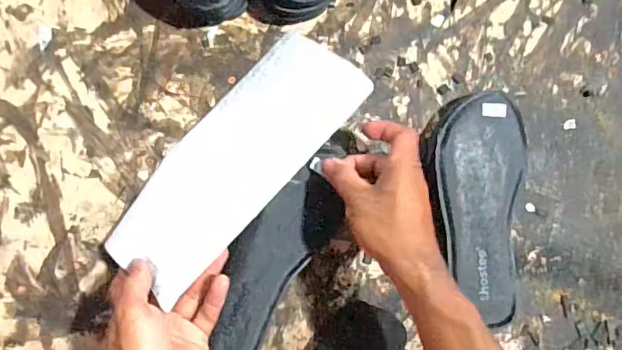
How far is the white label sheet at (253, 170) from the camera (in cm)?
47.9
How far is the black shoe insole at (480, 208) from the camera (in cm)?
49.9
